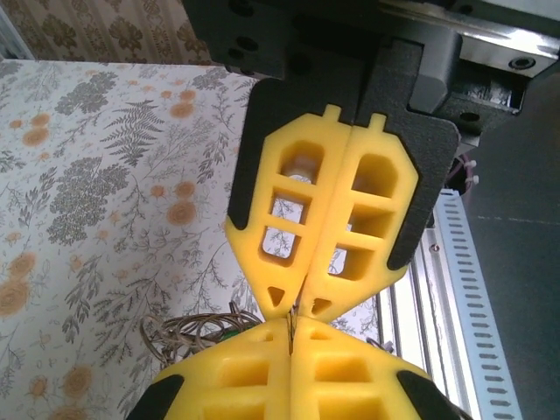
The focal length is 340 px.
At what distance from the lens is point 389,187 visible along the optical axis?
3.50 inches

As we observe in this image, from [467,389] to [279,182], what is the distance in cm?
37.0

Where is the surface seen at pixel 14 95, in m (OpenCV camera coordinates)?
(-0.490, -0.209, 0.616)

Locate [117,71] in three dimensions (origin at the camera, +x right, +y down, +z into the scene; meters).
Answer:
(-0.321, -0.271, 0.657)

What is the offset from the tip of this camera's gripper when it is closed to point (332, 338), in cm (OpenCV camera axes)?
(1.0, -0.5, -1.6)

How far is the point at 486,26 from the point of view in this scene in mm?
86

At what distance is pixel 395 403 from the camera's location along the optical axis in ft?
0.182

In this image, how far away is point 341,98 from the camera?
8.3cm

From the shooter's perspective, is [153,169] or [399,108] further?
[153,169]

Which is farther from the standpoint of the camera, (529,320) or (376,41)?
(529,320)

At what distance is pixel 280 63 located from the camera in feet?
0.345

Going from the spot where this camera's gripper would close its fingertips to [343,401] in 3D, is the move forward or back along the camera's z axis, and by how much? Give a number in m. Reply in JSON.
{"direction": "back", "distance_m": 0.035}

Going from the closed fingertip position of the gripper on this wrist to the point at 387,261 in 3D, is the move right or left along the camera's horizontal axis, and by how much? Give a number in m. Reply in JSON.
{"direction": "right", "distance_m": 0.026}

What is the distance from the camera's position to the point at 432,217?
17.78 inches

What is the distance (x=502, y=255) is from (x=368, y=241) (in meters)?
0.428

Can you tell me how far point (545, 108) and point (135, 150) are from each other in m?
0.698

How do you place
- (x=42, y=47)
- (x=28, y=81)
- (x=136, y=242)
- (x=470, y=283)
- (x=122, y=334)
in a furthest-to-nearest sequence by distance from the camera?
(x=42, y=47), (x=28, y=81), (x=136, y=242), (x=470, y=283), (x=122, y=334)

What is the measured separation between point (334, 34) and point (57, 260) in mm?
468

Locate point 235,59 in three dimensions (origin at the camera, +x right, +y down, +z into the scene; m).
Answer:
(-0.016, -0.050, 0.113)

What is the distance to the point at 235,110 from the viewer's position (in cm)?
58.8

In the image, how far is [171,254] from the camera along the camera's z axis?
0.432 metres

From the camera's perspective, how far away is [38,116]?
0.583m

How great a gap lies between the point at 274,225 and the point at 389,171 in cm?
3.3

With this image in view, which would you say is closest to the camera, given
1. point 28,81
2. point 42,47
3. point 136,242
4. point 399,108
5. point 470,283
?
point 399,108

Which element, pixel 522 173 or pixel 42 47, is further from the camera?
pixel 42 47

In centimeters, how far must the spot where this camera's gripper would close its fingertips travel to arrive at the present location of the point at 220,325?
29.8

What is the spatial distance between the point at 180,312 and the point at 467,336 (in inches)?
12.69
